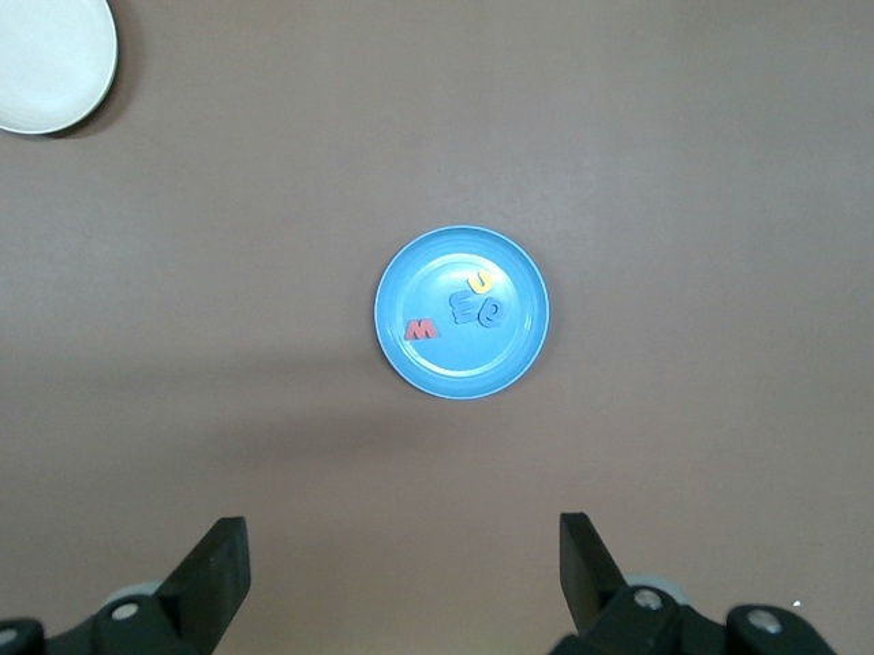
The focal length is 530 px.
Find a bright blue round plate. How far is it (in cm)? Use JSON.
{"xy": [462, 300], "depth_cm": 61.4}
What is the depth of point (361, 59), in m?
0.591
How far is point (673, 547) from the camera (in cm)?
65.2
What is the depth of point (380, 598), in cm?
65.7
